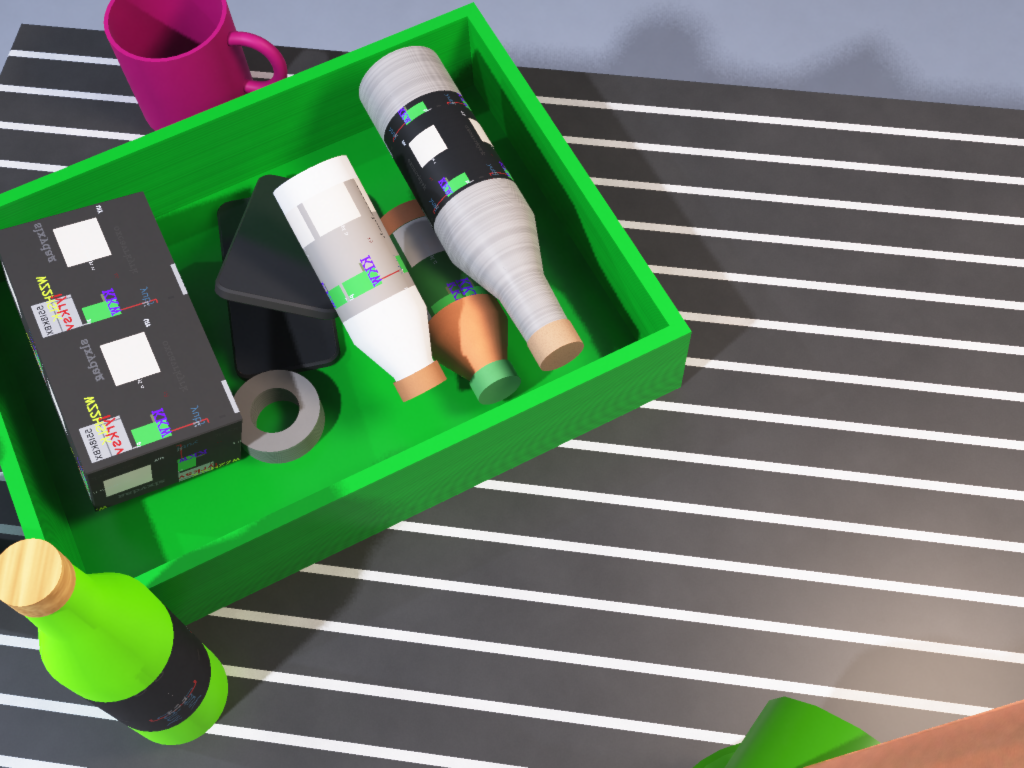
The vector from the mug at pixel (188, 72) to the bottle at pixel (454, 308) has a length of 0.262 m.
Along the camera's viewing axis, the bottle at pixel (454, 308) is 0.776 m out.
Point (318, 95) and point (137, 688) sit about 0.432 m from each other.
